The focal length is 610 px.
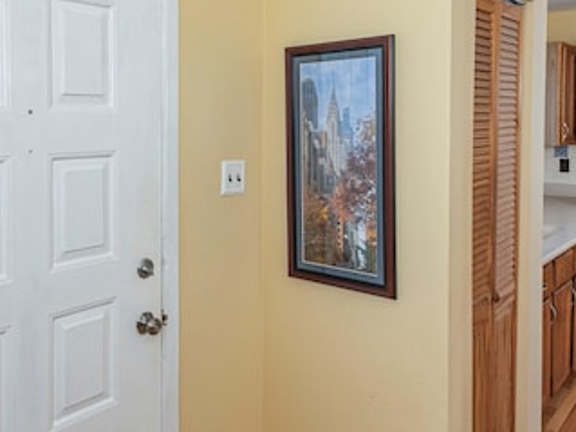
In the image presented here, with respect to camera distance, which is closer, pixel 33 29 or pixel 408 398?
pixel 33 29

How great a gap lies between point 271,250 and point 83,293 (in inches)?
31.3

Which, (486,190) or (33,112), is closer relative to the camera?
(33,112)

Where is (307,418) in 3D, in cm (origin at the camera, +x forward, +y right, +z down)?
(223, 6, 72)

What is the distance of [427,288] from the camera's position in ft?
6.20

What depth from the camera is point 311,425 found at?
2223mm

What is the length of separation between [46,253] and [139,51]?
0.64 m

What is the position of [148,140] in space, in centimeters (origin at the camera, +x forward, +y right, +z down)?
(180, -42, -23)

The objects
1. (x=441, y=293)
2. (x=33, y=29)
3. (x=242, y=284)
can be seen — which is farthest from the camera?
(x=242, y=284)

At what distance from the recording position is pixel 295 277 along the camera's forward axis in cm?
220

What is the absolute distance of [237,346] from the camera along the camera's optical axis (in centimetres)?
223

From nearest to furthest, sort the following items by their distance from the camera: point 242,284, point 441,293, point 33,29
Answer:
point 33,29 < point 441,293 < point 242,284

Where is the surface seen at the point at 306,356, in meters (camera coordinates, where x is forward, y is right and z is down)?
(2.22, 0.06, 0.50)

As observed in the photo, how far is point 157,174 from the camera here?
1.84 meters

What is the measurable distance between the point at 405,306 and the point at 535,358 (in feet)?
3.06

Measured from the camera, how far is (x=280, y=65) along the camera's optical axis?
2.15 metres

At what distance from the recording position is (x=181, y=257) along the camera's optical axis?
1.97 m

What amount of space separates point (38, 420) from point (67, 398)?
95mm

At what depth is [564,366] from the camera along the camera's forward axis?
11.2 ft

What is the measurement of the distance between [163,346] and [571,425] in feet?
7.54

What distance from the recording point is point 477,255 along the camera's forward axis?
6.86 feet

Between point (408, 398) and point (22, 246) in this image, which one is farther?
point (408, 398)

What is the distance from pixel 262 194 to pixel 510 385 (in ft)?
3.90
